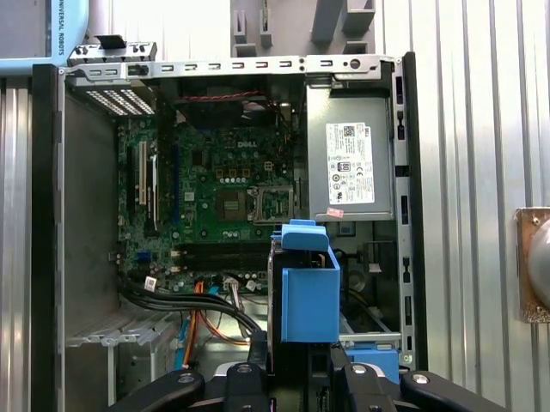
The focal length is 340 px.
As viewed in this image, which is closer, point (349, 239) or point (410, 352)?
point (410, 352)

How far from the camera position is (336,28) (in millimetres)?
484

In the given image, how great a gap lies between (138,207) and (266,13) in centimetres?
32.2

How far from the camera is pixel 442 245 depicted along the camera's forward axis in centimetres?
47.3

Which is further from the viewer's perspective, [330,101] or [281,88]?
[281,88]

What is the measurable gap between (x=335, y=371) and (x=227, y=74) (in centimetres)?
27.7

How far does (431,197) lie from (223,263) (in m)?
0.303

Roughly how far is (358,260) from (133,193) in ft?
1.056

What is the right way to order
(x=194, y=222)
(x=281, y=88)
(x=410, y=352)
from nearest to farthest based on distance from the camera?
1. (x=410, y=352)
2. (x=281, y=88)
3. (x=194, y=222)

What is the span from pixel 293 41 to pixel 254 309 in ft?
1.247

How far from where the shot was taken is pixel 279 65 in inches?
12.31

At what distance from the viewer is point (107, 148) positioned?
1.470 feet

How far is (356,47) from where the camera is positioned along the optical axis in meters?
0.446

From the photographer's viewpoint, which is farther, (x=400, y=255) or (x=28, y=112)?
(x=28, y=112)

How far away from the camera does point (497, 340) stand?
467mm

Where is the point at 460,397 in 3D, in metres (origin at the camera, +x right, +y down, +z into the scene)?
(0.051, 0.052, 0.093)

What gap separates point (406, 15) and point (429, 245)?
1.098 ft

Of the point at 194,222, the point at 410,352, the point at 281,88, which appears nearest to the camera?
the point at 410,352

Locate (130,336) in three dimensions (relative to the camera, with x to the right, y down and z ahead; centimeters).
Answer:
(-13.7, 12.0, 31.9)

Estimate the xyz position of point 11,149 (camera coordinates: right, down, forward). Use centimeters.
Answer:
(-38.5, -8.8, 49.0)

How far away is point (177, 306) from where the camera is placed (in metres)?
0.391

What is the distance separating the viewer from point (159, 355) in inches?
13.64

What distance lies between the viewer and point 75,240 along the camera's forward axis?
369mm
